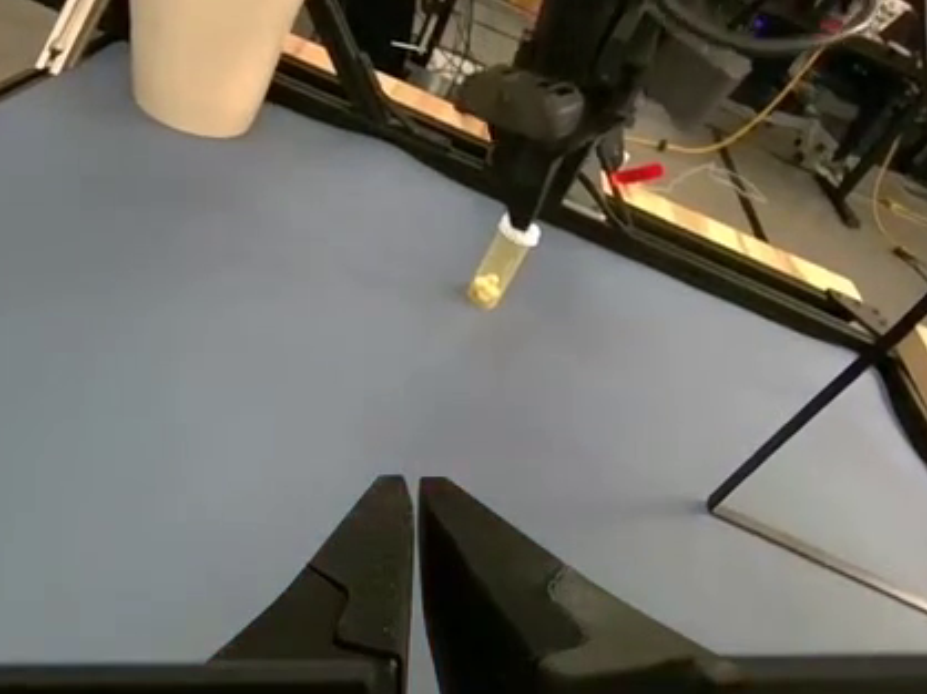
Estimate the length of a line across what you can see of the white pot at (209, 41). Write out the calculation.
Physical size ≈ 10.1 cm
Edge pixels: (134, 67), (273, 67)
Size in the image = 273 - 134 = 139 px
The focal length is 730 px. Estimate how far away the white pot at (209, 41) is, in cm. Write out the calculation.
Distance from the camera = focal length × physical size / size in the image = 730 × 10.1 / 139 = 53.0 cm
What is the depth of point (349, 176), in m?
0.578
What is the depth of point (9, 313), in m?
0.356
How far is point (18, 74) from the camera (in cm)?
53.1
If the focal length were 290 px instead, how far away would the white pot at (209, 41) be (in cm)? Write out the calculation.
Distance from the camera = focal length × physical size / size in the image = 290 × 10.1 / 139 = 21.1 cm
